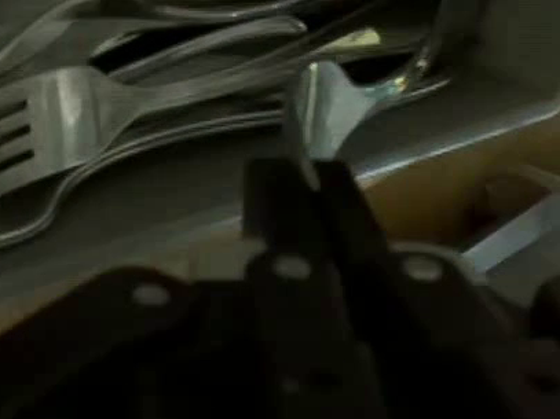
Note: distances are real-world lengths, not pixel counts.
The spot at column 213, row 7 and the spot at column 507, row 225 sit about 13.0 cm from each other.
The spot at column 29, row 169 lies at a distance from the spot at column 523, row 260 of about 15.2 cm.
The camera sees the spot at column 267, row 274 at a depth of 12.8 cm.
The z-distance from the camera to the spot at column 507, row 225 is 34.0 cm.
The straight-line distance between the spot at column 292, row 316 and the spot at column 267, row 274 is 1.3 cm.
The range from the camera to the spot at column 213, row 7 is 26.4 cm.
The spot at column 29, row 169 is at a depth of 23.7 cm.
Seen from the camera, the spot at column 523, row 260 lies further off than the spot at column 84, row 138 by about 6.6 cm.
